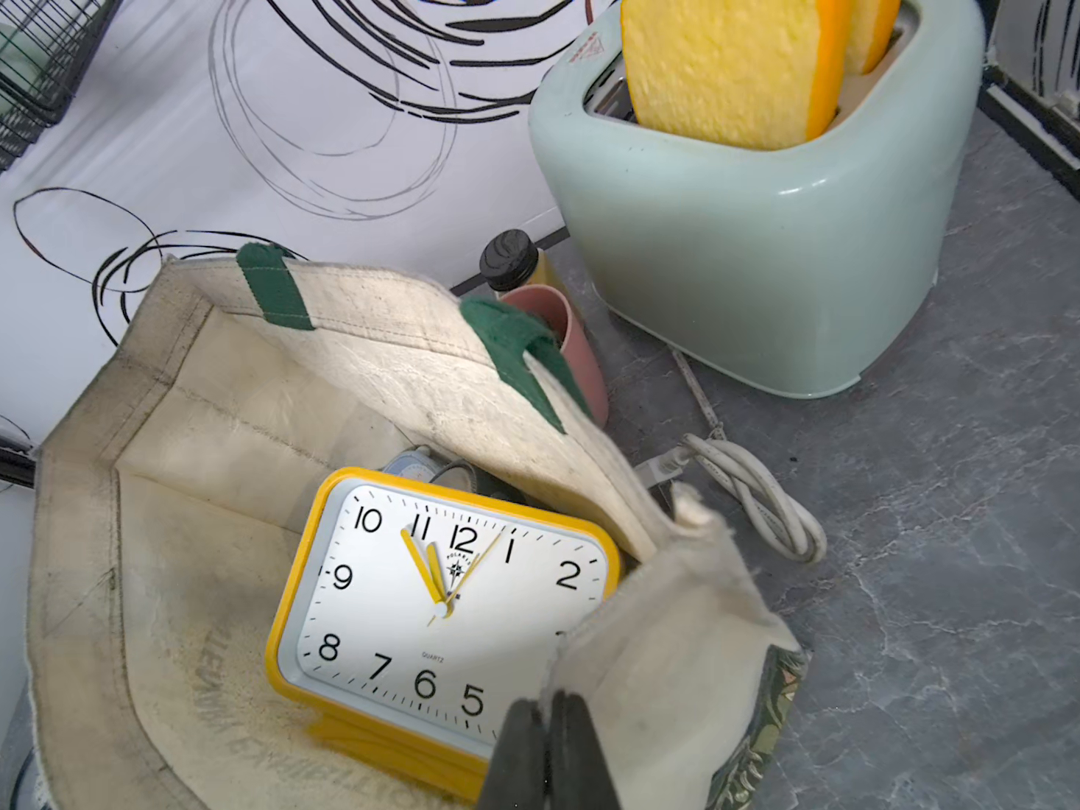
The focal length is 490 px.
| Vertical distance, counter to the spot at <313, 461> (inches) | 4 |
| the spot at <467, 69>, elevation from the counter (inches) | 6 |
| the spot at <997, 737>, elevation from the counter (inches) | 0 |
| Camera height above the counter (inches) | 13 |
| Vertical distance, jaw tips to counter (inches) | 9 |
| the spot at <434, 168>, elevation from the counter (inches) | 4 |
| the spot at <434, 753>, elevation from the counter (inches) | 5 |
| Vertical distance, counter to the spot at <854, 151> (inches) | 6 |
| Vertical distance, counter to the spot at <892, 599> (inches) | 0 |
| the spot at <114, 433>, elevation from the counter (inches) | 8 |
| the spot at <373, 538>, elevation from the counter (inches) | 6 |
